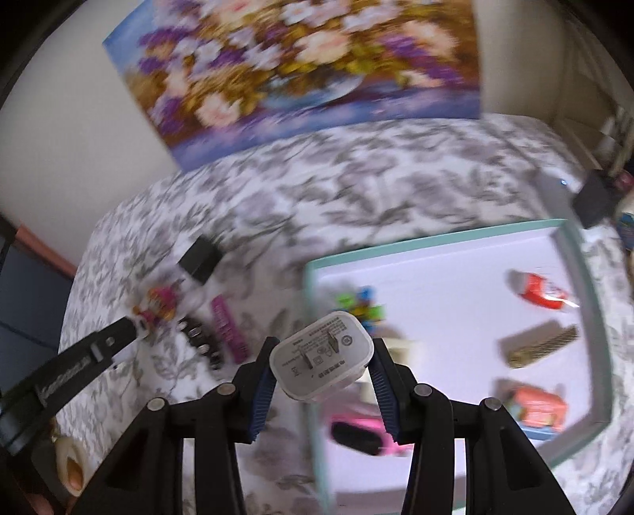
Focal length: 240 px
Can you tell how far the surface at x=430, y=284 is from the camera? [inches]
8.1 in

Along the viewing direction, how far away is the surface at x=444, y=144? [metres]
0.273 m

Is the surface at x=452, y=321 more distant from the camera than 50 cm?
No

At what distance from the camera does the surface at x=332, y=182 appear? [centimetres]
28.7 cm

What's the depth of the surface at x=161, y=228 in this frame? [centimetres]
36.7 cm

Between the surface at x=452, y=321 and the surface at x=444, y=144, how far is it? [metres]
0.248 m

